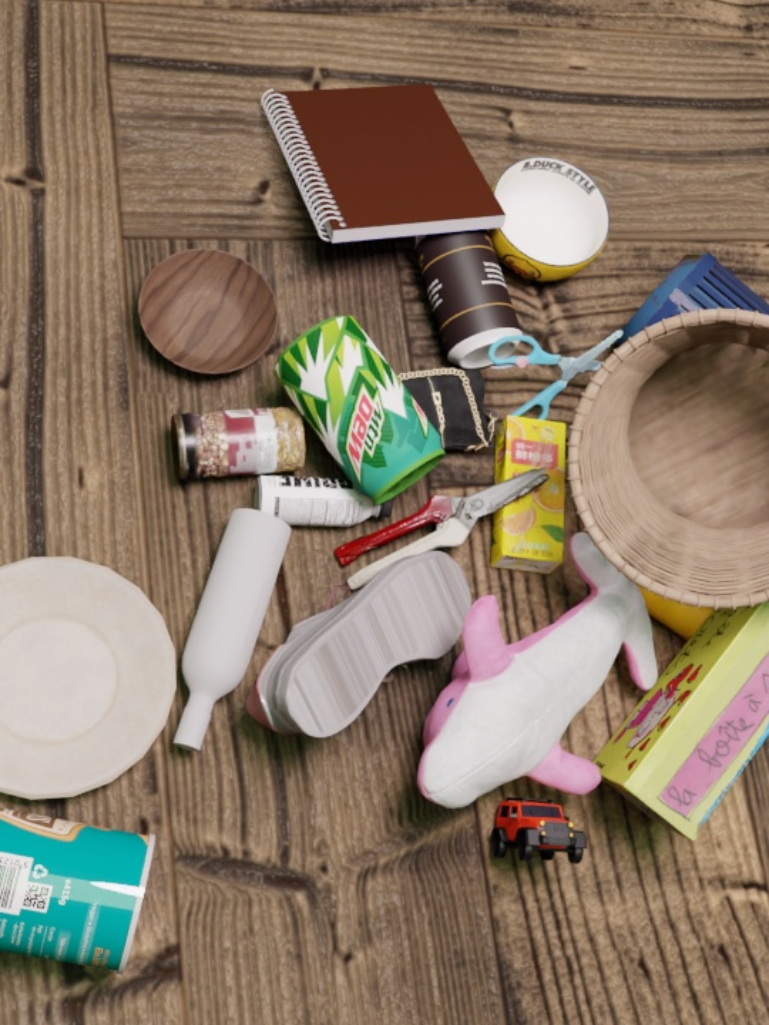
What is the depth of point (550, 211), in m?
1.207
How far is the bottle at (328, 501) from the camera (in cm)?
111.4
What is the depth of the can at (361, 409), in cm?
109.0
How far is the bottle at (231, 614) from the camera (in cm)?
105.1
